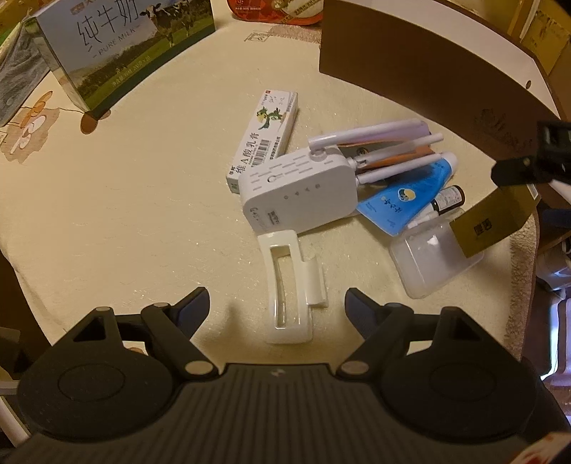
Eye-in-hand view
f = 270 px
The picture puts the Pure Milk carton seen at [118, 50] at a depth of 264 mm.
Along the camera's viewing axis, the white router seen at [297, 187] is 185 mm out.
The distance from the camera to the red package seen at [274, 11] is 373 mm.
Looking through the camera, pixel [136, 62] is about 304 mm away.
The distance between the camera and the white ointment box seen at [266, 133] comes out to 246 mm.
